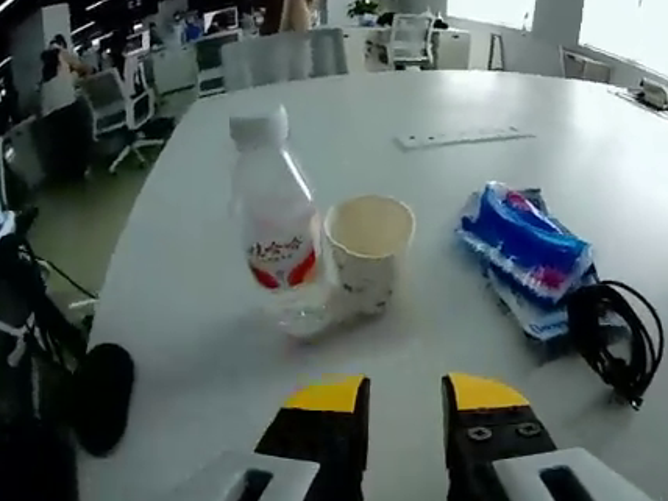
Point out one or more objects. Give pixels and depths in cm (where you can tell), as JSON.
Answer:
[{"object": "white table", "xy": [553, 166], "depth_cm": 44.2}, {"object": "white paper cup", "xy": [369, 250]}]

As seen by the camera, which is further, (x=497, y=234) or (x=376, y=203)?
(x=497, y=234)

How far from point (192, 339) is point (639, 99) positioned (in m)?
1.894

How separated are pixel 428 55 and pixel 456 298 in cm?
346.4

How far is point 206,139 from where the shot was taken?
611 millimetres

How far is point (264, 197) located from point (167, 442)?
0.642 ft

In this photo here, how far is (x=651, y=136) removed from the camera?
58.1 centimetres

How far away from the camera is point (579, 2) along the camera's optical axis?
1607 mm

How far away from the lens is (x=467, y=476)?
2.28 inches

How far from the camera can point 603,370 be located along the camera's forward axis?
162 mm

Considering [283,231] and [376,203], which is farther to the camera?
[376,203]

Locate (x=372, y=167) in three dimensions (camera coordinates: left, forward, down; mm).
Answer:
(-53, 463, -119)

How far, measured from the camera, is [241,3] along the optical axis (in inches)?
98.89

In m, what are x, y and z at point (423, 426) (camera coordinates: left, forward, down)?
(-0.055, 0.195, 0.121)

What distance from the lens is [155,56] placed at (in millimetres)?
3713

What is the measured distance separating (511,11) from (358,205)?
3.853 meters

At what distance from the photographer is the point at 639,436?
0.138 m

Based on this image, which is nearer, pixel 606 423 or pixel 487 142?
pixel 606 423
